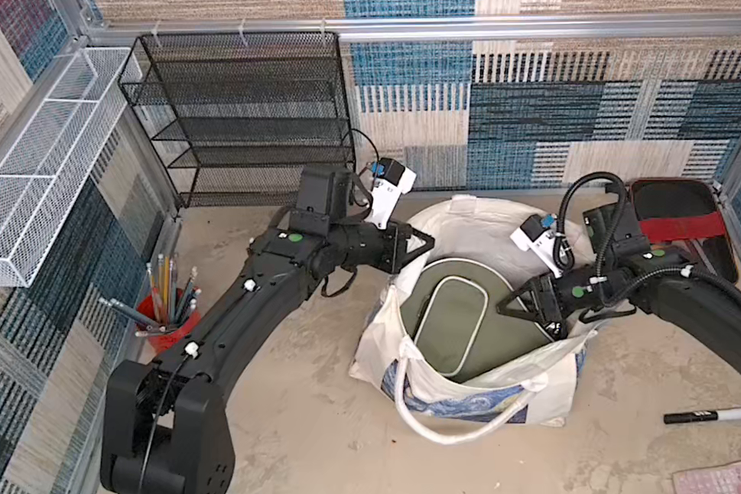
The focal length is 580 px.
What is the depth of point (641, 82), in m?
1.078
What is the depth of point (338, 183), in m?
0.694
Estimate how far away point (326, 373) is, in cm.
97.6
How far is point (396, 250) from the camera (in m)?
0.746
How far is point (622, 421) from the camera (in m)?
0.917
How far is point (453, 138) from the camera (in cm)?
116.9
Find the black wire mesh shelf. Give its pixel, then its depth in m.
(264, 109), 1.117 m
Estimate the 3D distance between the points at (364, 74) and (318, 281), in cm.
53.4
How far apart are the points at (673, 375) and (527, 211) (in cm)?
39.6
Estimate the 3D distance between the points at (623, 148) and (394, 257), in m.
0.673
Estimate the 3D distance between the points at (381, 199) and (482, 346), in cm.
26.3
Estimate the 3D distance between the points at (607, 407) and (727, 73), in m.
0.646
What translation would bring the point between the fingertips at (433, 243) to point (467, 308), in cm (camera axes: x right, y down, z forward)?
4.9, 9.4, -0.3
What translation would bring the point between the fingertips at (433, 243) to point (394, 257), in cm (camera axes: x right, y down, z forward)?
-5.1, 1.9, -9.5
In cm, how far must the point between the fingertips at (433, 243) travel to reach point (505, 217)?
11.7
